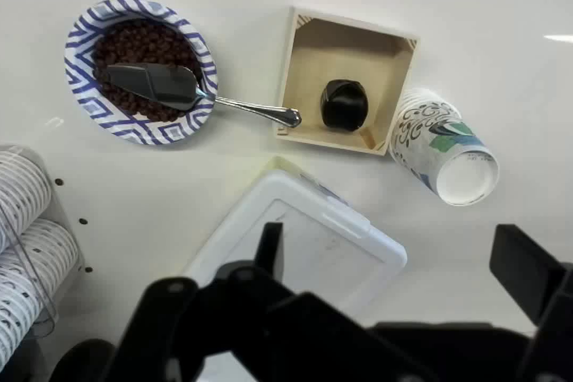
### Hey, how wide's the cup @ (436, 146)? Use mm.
It measures about 69 millimetres.

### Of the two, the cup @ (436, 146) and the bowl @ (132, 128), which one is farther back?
Probably the bowl.

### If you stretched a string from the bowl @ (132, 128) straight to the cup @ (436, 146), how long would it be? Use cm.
33.2 centimetres

